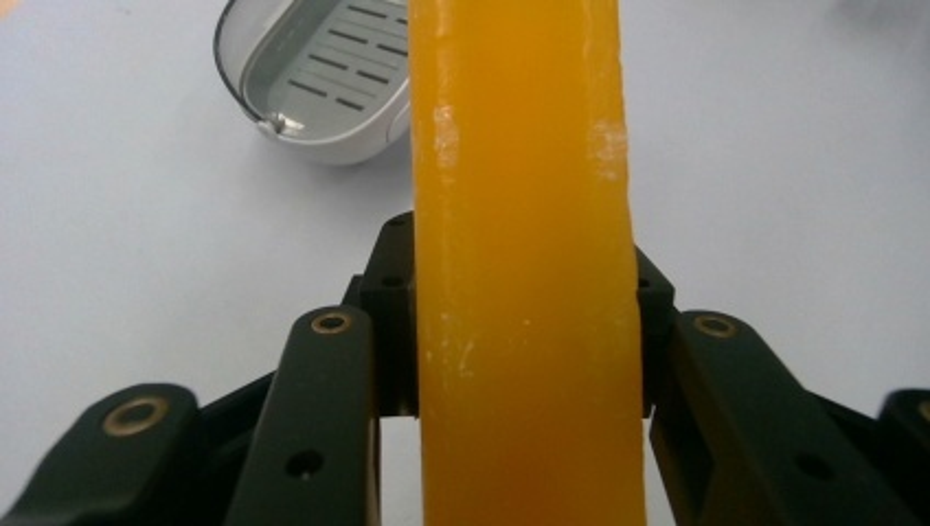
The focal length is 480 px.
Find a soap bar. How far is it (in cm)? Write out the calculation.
Pixel: (527, 314)
Opposite edges: (417, 266), (632, 259)
Span in the image = √((632 - 417)² + (266 - 259)²) = 215 px
Physical span ≈ 3.4 cm
Distance from the camera = focal length × physical span / span in the image = 480 × 3.4 / 215 = 7.6 cm
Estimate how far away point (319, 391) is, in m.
0.062
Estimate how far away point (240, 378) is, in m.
0.218
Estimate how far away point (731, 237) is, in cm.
23.6
